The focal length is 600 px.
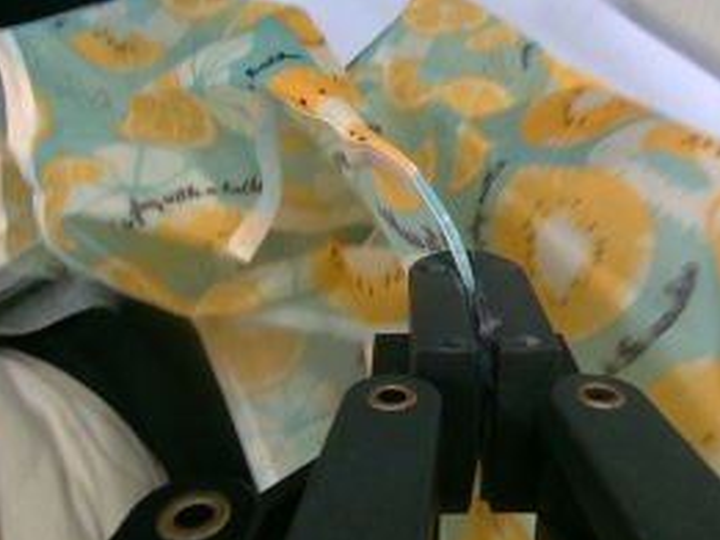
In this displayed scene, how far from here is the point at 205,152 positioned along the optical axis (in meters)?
0.182

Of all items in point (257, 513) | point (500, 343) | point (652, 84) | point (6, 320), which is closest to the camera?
point (257, 513)

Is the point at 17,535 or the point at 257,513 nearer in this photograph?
the point at 257,513

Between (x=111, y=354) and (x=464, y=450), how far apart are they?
32.9cm

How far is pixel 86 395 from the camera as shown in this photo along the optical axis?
341 millimetres

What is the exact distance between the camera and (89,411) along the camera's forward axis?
32.6 cm

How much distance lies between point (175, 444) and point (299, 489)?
27.3 centimetres

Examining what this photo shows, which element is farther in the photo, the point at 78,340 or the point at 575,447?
the point at 78,340

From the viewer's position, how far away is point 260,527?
0.189 ft

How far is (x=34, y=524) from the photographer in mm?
262

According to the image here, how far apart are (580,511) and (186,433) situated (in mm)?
285

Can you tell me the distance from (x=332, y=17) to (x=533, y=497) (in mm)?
373

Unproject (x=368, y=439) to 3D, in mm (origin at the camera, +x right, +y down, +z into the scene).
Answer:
(1, 18, 65)

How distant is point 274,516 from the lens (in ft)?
0.201

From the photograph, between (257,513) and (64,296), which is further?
(64,296)

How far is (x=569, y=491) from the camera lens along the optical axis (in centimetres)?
6.6

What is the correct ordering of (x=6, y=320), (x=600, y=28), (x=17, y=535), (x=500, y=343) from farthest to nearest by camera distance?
(x=6, y=320), (x=600, y=28), (x=17, y=535), (x=500, y=343)

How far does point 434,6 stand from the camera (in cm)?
31.3

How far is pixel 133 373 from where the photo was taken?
1.161 feet

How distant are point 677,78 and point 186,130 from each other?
0.250 meters

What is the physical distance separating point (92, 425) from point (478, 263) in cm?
26.8

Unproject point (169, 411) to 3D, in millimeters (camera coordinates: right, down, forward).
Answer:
(-100, 76, 330)

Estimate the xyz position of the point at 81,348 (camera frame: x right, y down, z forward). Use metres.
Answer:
(-0.163, 0.047, 0.372)
